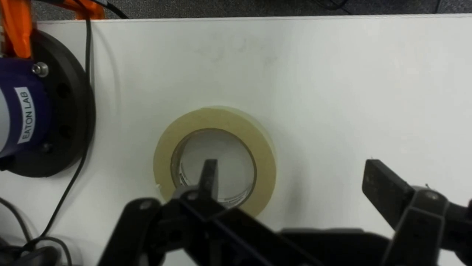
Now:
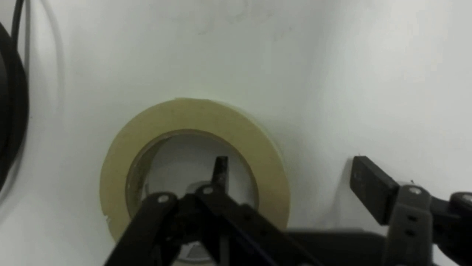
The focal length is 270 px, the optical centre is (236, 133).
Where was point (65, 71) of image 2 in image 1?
[120, 87]
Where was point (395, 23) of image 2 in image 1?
[343, 53]
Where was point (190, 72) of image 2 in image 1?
[208, 87]
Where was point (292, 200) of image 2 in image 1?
[279, 170]
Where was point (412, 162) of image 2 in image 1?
[356, 143]
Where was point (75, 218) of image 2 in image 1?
[132, 188]
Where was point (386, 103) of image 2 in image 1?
[339, 105]
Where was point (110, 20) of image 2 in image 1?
[151, 52]
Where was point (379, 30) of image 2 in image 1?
[333, 58]
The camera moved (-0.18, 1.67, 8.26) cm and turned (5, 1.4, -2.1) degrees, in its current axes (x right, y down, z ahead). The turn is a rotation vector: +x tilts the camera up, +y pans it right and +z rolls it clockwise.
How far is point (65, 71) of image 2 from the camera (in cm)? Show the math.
Match in image 1: (120, 87)
Lens distortion: small
With the camera's turn undone = (120, 87) rotated by (-5, -1.4, 2.1) degrees = (115, 106)
Disparity in x = 115 - 65 = 50 px
Pixels from centre = 115 - 236 = -121 px
Depth = (focal length * move right - pixels from centre * move ahead) / disparity = (270 * (-0.18) - (-121) * 8.26) / 50 = (-48.6 - (-999.46)) / 50 = 950.86 / 50 = 19.0 cm
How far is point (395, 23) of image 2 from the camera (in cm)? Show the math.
Match in image 1: (343, 53)
Lens distortion: small
With the camera's turn undone = (343, 53) rotated by (-5, -1.4, 2.1) degrees = (336, 82)
Disparity in x = 336 - 395 = -59 px
Pixels from centre = 336 - 236 = 100 px
Depth = (focal length * move right - pixels from centre * move ahead) / disparity = (270 * (-0.18) - 100 * 8.26) / (-59) = (-48.6 - 826) / (-59) = -874.6 / (-59) = 14.8 cm
